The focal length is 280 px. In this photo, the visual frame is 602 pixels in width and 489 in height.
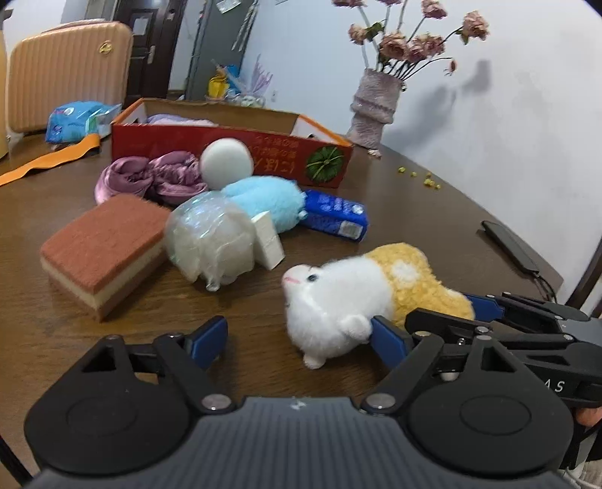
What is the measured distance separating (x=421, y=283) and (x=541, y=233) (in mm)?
639

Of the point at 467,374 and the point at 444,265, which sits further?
the point at 444,265

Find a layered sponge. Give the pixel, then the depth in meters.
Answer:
(101, 252), 0.148 meters

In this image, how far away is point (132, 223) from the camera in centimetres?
17.9

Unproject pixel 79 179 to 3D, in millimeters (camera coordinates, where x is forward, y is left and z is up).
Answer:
(267, 280, 90)

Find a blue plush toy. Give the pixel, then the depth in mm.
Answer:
[265, 201], 263 mm

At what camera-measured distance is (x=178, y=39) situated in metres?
3.214

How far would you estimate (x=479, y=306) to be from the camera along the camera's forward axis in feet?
0.589

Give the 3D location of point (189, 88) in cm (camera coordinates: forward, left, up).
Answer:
(254.5, 121.9, 179.2)

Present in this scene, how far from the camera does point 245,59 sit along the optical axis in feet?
8.067

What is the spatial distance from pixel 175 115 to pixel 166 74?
4.448m

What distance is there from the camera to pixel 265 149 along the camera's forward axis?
35.0 centimetres

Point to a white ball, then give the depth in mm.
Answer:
[225,161], 295 mm

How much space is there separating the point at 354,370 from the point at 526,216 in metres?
0.697

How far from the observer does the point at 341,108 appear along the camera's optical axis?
1.235 meters

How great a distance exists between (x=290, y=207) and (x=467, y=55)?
2.773 feet

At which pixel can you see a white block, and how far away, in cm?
[269, 240], 22.6 cm

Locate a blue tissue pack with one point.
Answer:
(336,214)

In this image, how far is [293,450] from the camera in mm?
45

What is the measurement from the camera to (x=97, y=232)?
0.160 metres

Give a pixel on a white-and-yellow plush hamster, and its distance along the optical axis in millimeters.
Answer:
(353, 296), 157 millimeters

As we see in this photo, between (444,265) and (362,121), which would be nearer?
(444,265)

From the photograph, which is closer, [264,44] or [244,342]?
[244,342]
